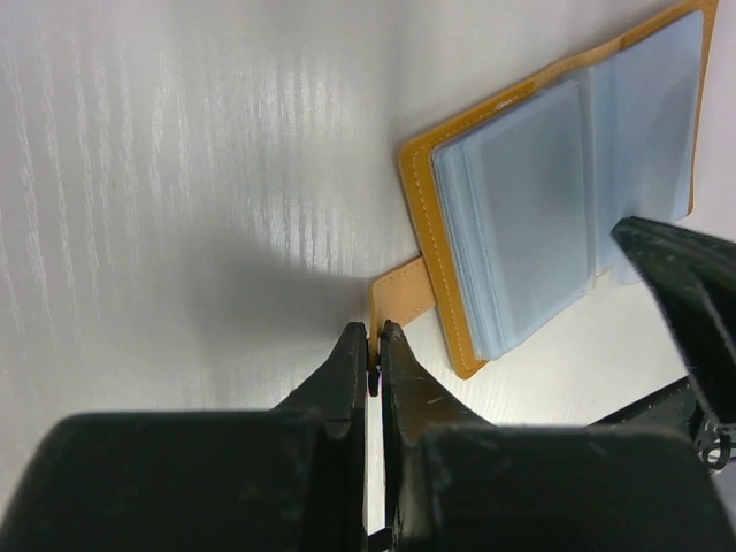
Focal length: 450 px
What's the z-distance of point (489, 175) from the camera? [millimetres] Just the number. 145
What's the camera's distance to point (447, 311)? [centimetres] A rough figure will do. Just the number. 16
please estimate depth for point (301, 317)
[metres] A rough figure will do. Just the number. 0.14
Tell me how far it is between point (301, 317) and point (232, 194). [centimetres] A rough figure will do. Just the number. 4
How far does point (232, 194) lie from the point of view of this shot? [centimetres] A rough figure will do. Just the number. 11
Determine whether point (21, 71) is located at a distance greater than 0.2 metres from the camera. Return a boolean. false
